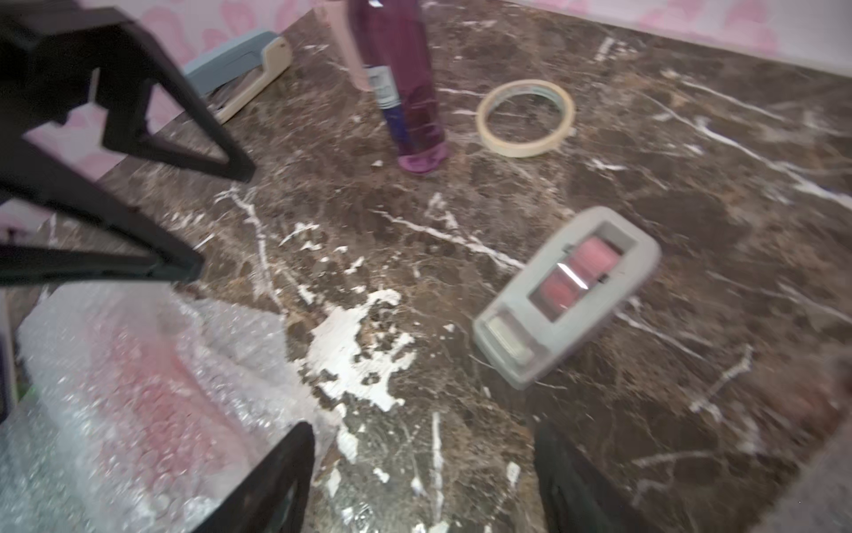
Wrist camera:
[request] For a student exercise: find the displacement, in the gripper frame, from the fingertips to the bottle @ (386, 23).
[A] left: 3 centimeters, down: 13 centimeters, forward: 18 centimeters
[B] right: 3 centimeters, down: 13 centimeters, forward: 18 centimeters
[C] left: 3 centimeters, up: 13 centimeters, forward: 18 centimeters
[D] right: 3 centimeters, up: 13 centimeters, forward: 18 centimeters
[reply] C
